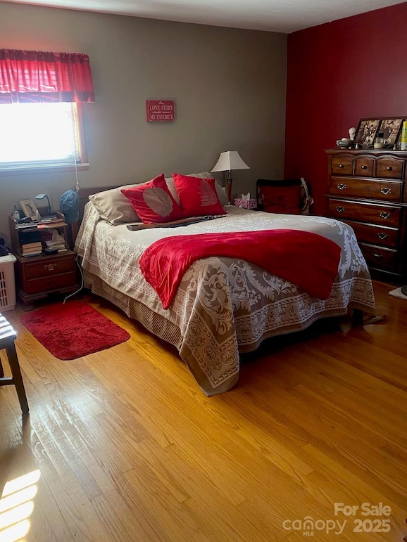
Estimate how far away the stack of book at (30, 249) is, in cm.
352.1
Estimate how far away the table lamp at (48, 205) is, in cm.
375.5
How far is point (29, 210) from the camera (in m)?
3.686
